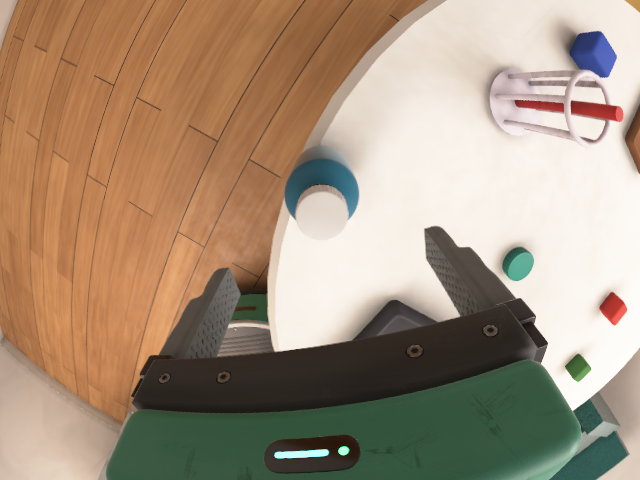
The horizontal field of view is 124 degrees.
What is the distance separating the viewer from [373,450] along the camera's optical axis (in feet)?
0.148

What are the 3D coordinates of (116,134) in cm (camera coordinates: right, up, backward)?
(-80.6, 41.8, -93.1)

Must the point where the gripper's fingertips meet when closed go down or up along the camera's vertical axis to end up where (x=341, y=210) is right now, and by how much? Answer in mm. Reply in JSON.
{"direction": "up", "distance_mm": 31}

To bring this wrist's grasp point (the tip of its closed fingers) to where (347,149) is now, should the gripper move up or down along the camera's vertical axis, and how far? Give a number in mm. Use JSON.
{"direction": "up", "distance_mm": 104}

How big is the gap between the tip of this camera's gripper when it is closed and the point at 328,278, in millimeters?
188

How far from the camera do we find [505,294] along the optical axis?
9.1 centimetres

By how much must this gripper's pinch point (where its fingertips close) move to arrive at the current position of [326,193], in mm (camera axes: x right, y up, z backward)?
(0, 40, -6)

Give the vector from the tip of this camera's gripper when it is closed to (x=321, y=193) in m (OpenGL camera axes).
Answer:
(-0.003, 0.040, -0.006)

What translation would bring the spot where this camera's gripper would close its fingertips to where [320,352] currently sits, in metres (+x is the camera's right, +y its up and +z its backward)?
(-0.004, -0.016, 0.090)

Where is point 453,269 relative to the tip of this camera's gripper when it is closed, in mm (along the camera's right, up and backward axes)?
(52, 1, 48)

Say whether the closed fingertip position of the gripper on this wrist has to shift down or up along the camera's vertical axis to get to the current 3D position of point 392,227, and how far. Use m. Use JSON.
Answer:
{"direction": "up", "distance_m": 0.027}

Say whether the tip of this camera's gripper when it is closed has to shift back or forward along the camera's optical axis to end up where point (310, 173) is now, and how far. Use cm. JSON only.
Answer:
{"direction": "forward", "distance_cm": 3.4}

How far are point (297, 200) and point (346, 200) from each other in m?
0.034

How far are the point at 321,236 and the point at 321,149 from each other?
0.334 ft

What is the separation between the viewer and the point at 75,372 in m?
1.621

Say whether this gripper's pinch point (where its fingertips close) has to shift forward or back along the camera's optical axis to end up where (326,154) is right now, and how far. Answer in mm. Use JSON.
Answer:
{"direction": "forward", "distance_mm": 59}

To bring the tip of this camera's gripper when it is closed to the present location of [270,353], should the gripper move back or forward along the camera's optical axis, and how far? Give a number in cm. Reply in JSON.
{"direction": "back", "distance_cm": 8.7}

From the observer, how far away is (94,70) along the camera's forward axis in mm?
809

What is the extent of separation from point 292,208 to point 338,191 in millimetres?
43

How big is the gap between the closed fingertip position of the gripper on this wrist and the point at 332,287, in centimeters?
19.6
